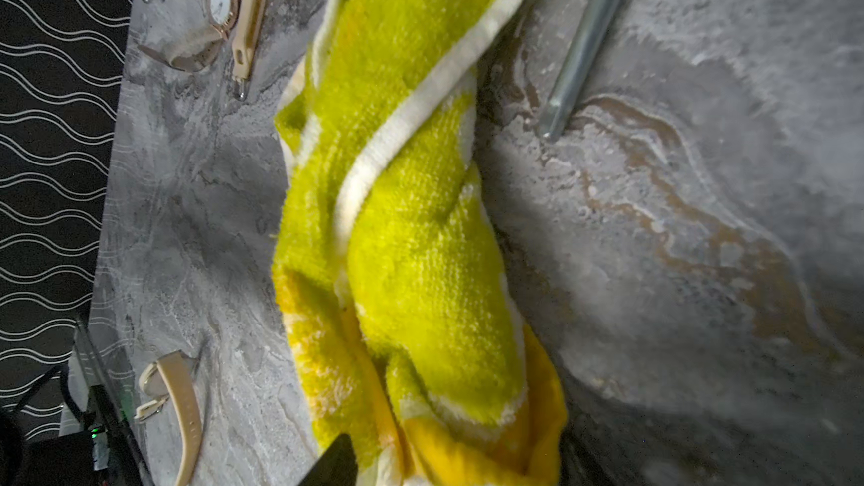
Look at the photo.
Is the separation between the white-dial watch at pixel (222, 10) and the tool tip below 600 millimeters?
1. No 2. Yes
2.
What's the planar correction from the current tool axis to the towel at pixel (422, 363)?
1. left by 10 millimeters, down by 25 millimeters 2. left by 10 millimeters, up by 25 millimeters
2.
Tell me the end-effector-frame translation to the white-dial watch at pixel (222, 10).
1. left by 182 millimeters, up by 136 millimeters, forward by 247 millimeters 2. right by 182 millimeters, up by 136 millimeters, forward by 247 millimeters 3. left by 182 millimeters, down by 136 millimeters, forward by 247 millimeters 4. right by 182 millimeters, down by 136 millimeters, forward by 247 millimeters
1.
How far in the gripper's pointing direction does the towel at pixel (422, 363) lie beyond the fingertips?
8 millimeters
